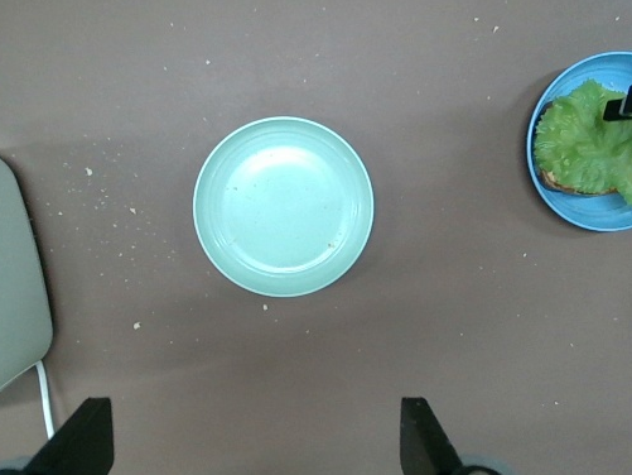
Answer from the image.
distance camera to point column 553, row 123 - 21 in
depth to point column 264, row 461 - 24 in
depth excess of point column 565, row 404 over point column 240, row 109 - 3 in
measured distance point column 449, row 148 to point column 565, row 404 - 14 in
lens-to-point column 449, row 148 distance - 22 in
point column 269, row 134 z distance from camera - 21 in
